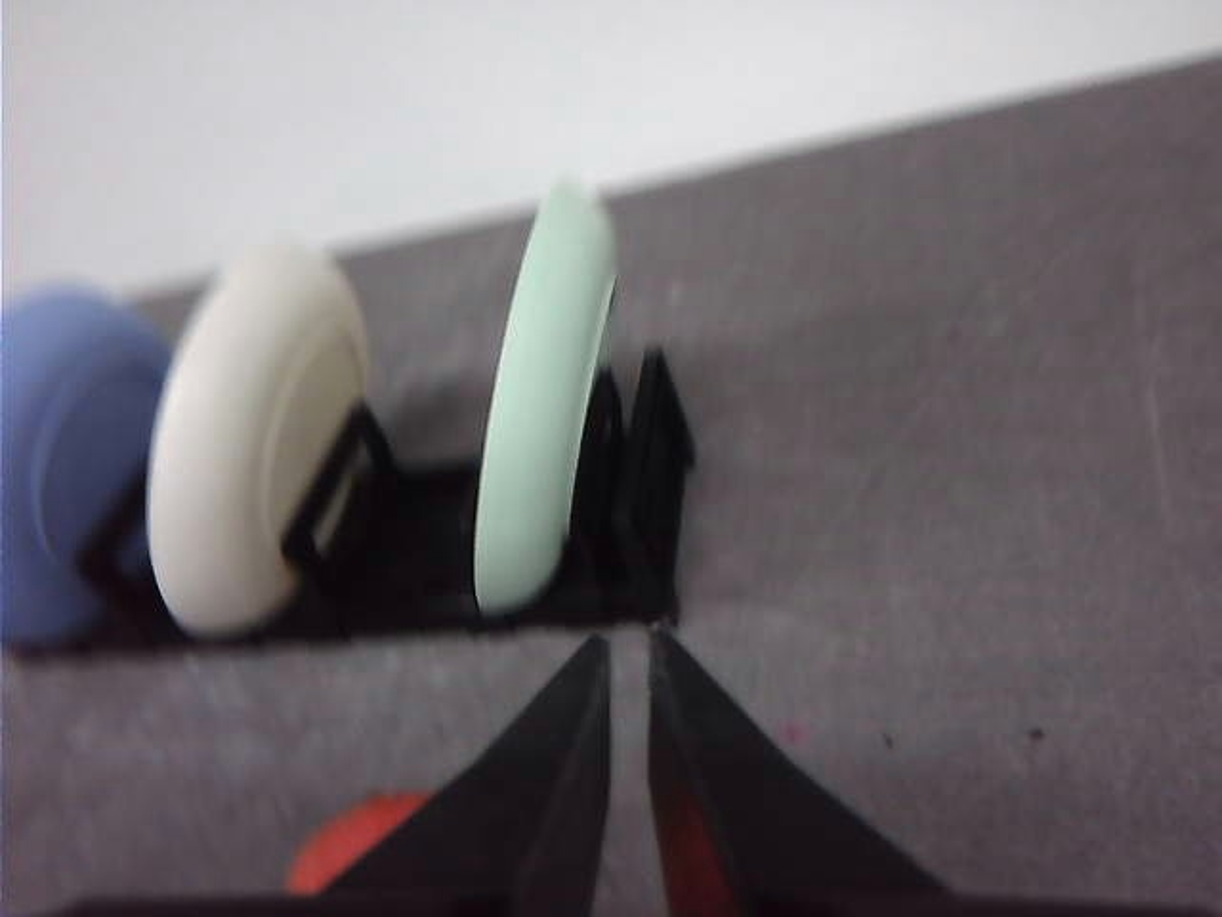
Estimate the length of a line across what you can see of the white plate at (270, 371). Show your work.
Actual size ≈ 18.2 cm
Opposite edges: (179, 624), (313, 254)
Size in the image = √((313 - 179)² + (624 - 254)²) = 394 px
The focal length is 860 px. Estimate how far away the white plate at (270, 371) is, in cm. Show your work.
Depth = focal length × actual size / size in the image = 860 × 18.2 / 394 = 39.7 cm
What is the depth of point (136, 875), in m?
0.39
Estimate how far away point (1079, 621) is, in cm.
35.2
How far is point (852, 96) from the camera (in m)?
0.69
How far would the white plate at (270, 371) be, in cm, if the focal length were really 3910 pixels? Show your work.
Depth = focal length × actual size / size in the image = 3910 × 18.2 / 394 = 180.6 cm
